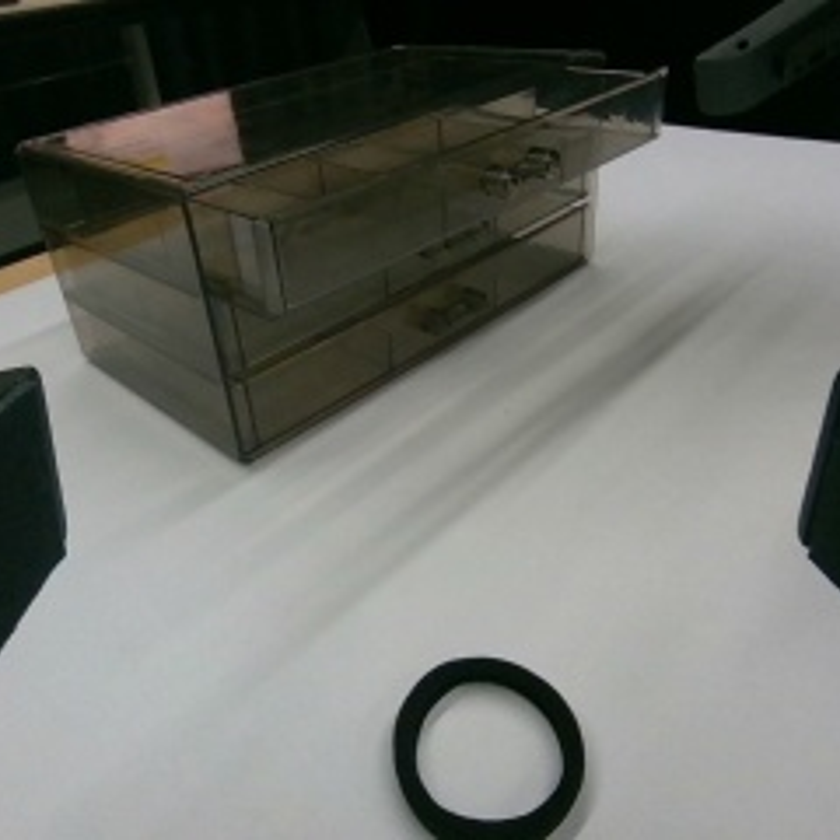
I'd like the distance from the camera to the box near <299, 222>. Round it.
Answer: Its depth is about 26 cm.
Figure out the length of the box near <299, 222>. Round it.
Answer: close to 26 cm
